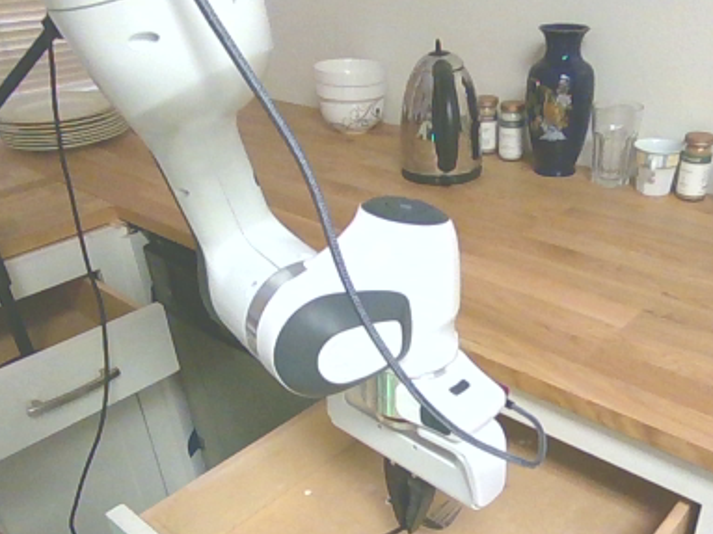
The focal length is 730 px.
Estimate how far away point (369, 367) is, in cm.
53.9
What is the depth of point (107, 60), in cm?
37.5
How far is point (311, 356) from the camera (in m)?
0.509
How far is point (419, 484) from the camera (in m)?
0.687
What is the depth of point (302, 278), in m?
0.525
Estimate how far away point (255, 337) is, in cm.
53.3
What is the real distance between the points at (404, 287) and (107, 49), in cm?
25.2
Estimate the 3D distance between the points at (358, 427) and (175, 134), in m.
0.350
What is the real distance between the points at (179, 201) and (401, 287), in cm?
17.5
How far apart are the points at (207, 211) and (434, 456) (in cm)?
27.9
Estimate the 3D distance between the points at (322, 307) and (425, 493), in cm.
26.9
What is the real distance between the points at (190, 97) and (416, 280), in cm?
21.4
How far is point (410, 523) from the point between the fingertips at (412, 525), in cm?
2.1
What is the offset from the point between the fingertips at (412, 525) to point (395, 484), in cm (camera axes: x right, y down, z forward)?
-1.5, -4.8, -3.1
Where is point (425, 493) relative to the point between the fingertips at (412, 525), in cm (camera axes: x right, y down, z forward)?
1.4, -4.1, -4.2
